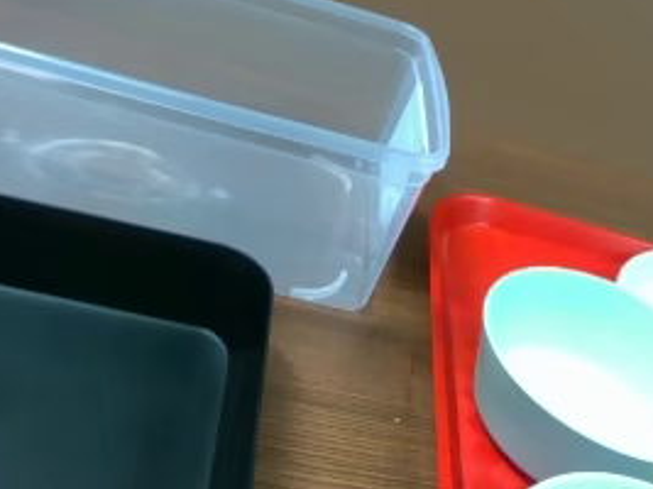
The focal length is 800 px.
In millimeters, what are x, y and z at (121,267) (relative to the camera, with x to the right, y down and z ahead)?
(-87, 9, 344)

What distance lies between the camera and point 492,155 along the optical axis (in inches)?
23.52

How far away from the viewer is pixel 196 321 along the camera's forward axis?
35.5 centimetres

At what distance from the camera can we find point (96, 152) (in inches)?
13.64

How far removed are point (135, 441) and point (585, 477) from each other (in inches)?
6.35

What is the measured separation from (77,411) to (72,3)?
0.280 m

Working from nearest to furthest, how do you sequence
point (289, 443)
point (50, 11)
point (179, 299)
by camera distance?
point (289, 443), point (179, 299), point (50, 11)

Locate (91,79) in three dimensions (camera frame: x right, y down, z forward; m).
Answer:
(-0.094, -0.067, 0.320)

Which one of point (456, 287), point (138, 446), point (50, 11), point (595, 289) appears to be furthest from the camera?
point (50, 11)

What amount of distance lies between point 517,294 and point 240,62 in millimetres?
232

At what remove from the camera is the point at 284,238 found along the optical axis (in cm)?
37.1

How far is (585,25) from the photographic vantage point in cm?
57.9

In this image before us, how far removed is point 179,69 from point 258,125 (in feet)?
0.627

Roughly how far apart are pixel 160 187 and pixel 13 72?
7.6 cm

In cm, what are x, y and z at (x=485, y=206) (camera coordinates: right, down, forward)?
(10.1, -2.4, 49.8)

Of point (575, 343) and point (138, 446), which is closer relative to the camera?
point (138, 446)

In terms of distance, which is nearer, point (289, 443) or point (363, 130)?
point (289, 443)

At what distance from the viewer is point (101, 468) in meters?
0.287

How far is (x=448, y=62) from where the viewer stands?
0.599 meters

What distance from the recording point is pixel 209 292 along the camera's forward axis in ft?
1.145

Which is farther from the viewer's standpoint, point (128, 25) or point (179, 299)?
point (128, 25)

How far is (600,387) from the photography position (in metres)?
0.381

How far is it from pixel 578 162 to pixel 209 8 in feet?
1.071
